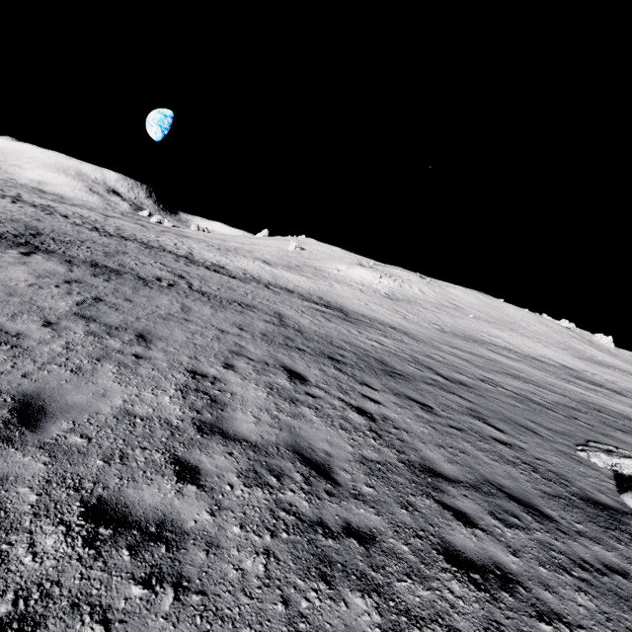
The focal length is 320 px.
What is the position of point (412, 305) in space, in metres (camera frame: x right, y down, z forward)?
(13.99, -1.51, 45.91)

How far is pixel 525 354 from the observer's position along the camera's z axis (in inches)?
1412

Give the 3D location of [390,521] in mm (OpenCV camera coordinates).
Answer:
(1013, 2797, 4293)

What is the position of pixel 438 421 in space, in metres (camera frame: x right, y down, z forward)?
(3.44, 2.94, 8.84)

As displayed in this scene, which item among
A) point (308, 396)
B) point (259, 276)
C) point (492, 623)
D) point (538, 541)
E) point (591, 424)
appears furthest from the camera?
point (259, 276)

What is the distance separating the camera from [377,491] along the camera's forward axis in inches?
193

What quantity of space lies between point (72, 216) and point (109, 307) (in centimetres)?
3888

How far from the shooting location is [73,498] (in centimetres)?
326

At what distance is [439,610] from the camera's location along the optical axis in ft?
10.5

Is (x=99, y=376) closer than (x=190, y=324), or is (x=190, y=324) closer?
(x=99, y=376)

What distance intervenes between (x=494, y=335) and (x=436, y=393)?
3507 centimetres

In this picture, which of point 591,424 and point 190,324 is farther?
point 591,424

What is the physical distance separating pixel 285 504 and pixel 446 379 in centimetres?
1211

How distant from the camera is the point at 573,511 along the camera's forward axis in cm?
614

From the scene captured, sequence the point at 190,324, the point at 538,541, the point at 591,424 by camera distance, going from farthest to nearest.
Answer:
the point at 591,424
the point at 190,324
the point at 538,541

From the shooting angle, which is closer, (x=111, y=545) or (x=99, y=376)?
(x=111, y=545)

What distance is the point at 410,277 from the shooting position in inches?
2375

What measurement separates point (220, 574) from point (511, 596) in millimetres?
3301

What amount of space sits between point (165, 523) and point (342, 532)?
203 cm

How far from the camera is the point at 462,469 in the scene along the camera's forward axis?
6500 millimetres

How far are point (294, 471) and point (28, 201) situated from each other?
175 ft

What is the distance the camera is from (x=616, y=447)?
1166 cm

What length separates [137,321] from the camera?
945 cm
